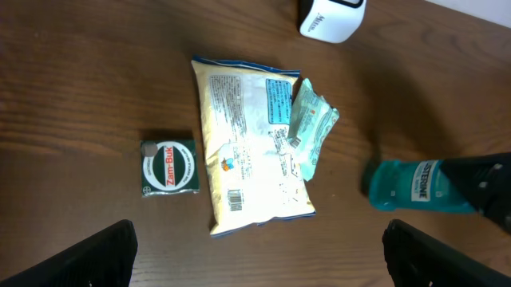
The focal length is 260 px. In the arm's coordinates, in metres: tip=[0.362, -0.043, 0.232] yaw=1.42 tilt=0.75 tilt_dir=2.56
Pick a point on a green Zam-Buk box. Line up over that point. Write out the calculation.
Green Zam-Buk box: at (169, 155)
Going straight down, the gripper lands at: (185, 209)
Offset right in the picture: about -0.024 m
Offset up in the picture: about 0.060 m
Picture right, in the arm's axes = (cos(yaw), sin(yaw)) = (cos(1.42), sin(1.42)) = (0.150, 0.989)
Picture up, in the arm's axes = (-sin(yaw), cos(yaw)) = (-0.989, 0.150)
Move = offset right * picture right + offset up * picture up = -0.024 * (0.150, 0.989) + 0.060 * (-0.989, 0.150) = (-0.063, -0.015) m
Goal = tip + move = (0.362, -0.043) + (-0.063, -0.015) = (0.299, -0.058) m
Distance to move = sqrt((-0.063)^2 + (-0.015)^2) = 0.065 m
Lined up already (within 0.02 m)? 0.065 >= 0.02, so no
